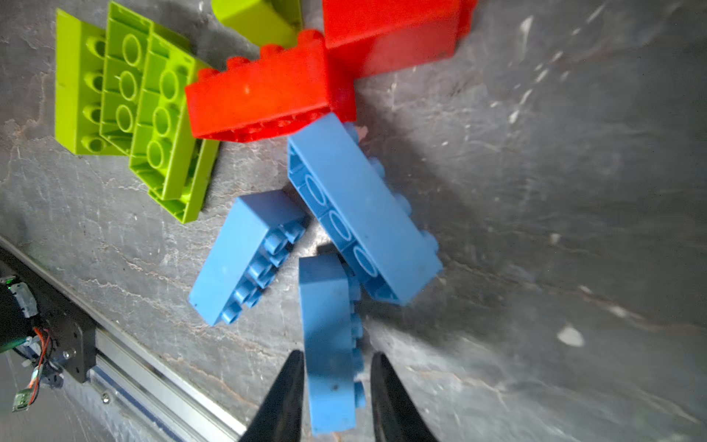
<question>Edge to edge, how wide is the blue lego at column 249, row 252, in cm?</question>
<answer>3.5</answer>
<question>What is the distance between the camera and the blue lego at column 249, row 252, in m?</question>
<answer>0.105</answer>
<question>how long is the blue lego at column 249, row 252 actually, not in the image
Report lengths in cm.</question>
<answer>7.0</answer>
